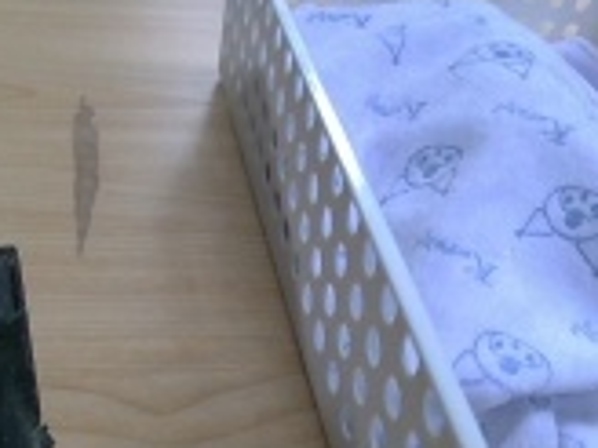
Input: What depth does the camera see point 494,143 at in cm? No need to be exact. Digits only.
Output: 25
Input: From the camera's point of view, which is nearer: the crumpled pale lilac cloth at 519,209 or the white perforated basket at 355,318?
Output: white perforated basket
Input: how far behind point 563,187, depth-wise, is point 523,38 in cm? No need to be exact. Digits only.
Output: 6
